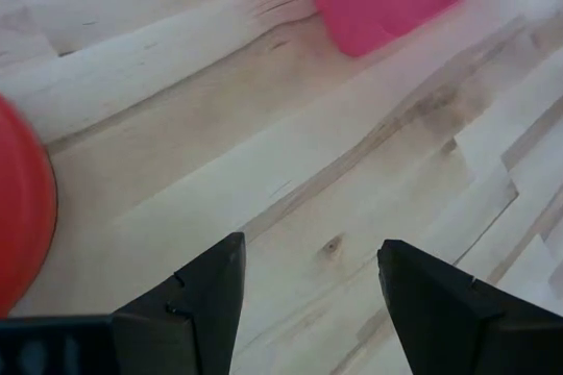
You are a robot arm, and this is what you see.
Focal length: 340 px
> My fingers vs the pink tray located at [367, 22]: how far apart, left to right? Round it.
4 centimeters to the right, roughly.
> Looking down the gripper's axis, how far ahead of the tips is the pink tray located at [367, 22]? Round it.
Looks like 15 centimeters.
